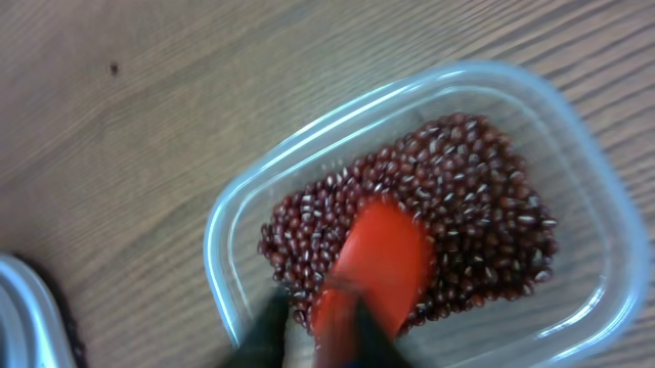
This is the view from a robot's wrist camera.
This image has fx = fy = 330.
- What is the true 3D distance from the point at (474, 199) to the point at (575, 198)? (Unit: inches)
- Estimated: 1.6 inches.
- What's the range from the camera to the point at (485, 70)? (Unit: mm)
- Estimated at 122 millimeters.
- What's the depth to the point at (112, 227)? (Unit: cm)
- Maybe 25.5 centimeters.
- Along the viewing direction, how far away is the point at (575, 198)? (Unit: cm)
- About 12.5 centimeters from the camera.
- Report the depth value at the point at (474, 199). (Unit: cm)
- 16.0 centimeters, roughly.
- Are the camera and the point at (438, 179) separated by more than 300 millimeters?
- No
